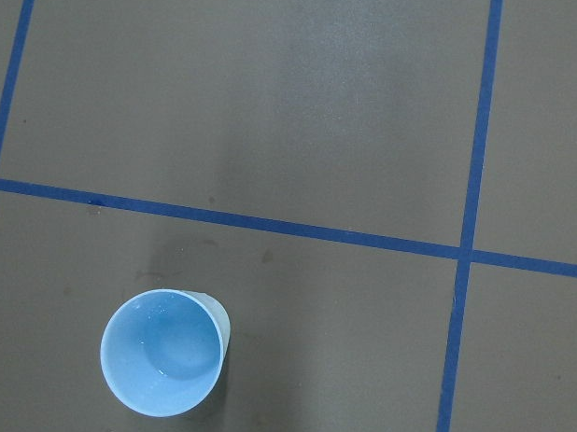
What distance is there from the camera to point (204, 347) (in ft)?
1.10

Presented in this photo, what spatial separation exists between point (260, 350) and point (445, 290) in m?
0.15

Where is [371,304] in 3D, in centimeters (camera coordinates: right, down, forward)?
(6.5, 7.0, 34.1)

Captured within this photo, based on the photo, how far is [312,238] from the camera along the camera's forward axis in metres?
0.35

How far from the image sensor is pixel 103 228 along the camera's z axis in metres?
0.35

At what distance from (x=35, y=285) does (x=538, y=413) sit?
41.2 cm

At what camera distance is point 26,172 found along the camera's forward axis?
36.1 centimetres

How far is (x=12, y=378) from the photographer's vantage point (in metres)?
0.35

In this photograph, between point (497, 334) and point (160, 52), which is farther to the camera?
point (160, 52)

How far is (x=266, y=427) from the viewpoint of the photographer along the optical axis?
0.34 meters

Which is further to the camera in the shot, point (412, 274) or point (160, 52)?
point (160, 52)

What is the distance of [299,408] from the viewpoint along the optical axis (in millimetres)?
338

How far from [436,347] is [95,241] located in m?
0.29

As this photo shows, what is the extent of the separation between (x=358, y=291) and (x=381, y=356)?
5.3 centimetres

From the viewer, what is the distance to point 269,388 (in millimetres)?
340

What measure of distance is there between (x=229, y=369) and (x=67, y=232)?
0.17 m

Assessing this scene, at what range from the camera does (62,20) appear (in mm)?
369

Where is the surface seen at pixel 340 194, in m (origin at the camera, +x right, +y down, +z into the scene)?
(0.042, -0.017, 0.349)

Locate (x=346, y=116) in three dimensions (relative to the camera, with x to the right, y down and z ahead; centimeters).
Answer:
(4.8, -8.2, 35.3)

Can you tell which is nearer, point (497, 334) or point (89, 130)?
point (497, 334)

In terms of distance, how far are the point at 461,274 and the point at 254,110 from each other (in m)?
0.21
